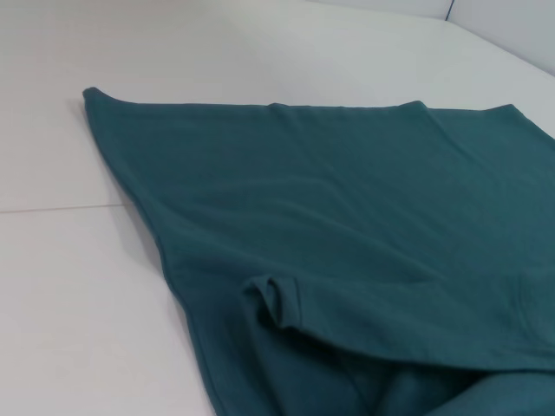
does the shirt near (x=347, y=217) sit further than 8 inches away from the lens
Yes.
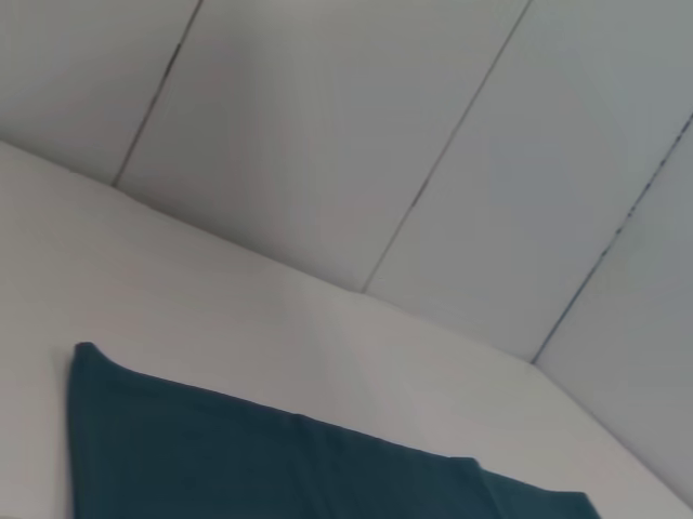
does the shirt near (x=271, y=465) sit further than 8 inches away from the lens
Yes.
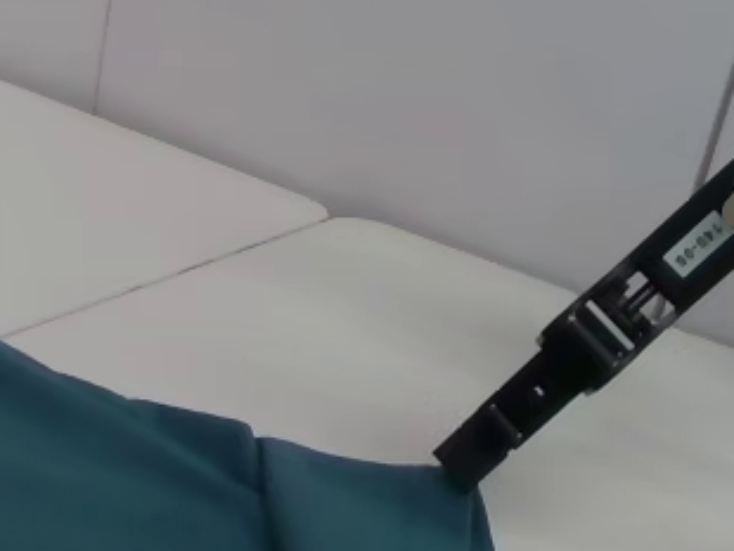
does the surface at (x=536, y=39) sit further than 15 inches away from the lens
Yes.
